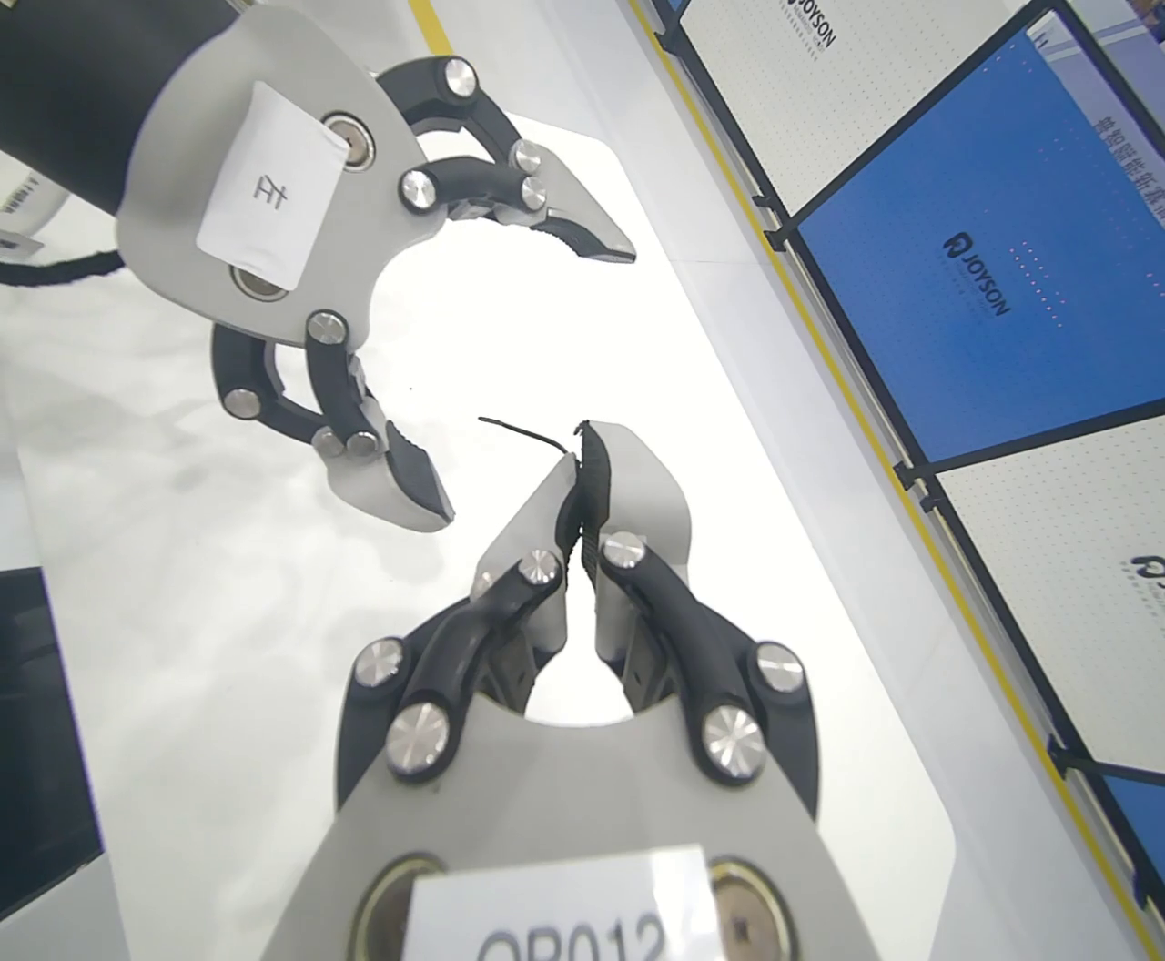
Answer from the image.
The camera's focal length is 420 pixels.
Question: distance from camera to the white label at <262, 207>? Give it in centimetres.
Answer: 9.4 cm.

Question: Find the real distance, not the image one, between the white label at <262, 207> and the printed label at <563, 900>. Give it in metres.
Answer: 0.139 m.

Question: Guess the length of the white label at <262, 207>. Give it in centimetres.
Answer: 3.9 cm.

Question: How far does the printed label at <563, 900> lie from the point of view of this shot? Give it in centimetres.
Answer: 4.4 cm.

